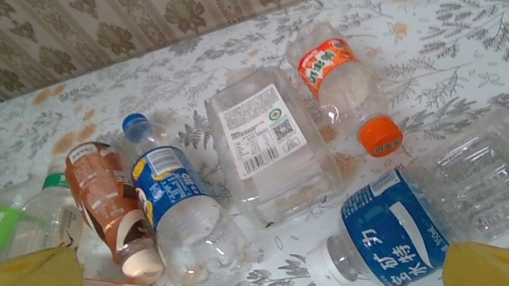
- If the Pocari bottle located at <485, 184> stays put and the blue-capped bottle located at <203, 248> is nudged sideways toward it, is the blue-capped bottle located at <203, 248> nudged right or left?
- right
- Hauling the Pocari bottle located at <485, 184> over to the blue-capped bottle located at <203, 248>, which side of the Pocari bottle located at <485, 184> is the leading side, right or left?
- left
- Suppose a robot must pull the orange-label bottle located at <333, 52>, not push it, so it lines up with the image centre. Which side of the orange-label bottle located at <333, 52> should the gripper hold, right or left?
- left
